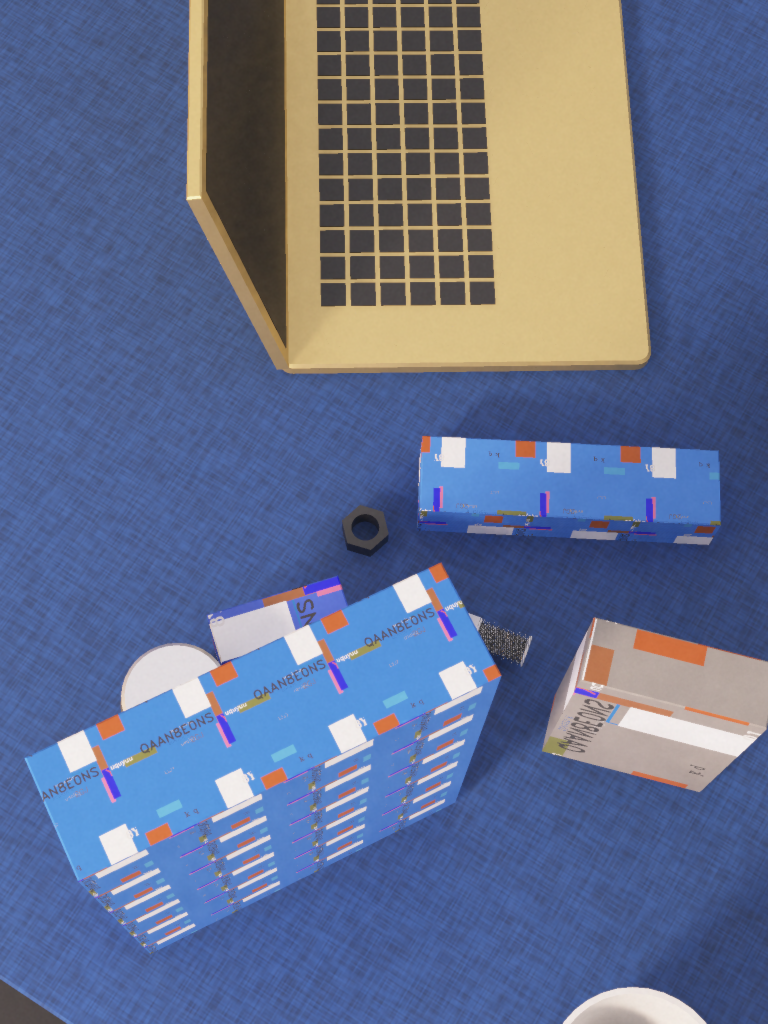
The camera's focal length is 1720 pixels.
For this image, determine the depth of the box near 657,705.
86.1 cm
If I'm looking through this camera, how far away is the nut near 365,517?
105.1 cm
How far is the nut near 365,517 from the box near 657,705?
25.8 cm
What is the distance between the camera and point 183,671?
90.4 cm
what depth is point 472,563 at
105.1 cm
Give me the range from the camera to point 472,821.
99.7 cm
